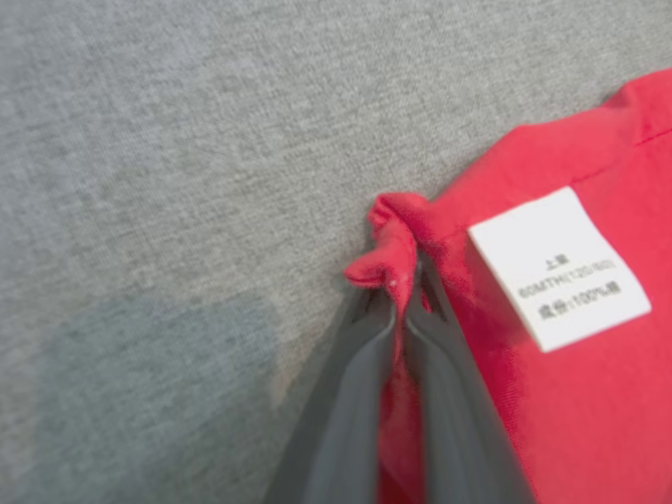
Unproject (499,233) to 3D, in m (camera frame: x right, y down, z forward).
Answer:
(0.038, -0.004, 0.089)

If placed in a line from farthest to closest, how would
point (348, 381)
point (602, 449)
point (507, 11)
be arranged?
point (507, 11), point (602, 449), point (348, 381)

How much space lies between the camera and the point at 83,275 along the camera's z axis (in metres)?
0.080

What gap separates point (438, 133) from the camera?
101 millimetres

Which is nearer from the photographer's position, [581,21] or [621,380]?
[621,380]

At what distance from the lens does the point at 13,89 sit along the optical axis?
0.272ft

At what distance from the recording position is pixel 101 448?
0.251 feet

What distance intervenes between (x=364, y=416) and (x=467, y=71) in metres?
0.093

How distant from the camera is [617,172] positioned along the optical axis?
10.8 centimetres

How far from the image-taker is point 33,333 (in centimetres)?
7.7

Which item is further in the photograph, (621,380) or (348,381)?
(621,380)

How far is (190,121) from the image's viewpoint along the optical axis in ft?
0.292

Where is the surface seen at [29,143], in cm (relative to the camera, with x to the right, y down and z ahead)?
(-5.8, -2.1, 8.2)

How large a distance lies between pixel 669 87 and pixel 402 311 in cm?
11.8

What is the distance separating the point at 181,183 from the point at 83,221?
0.062ft

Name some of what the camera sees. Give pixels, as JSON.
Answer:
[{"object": "label", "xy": [560, 268]}]

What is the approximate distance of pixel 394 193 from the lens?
9.4 centimetres

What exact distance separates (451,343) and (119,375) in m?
0.061
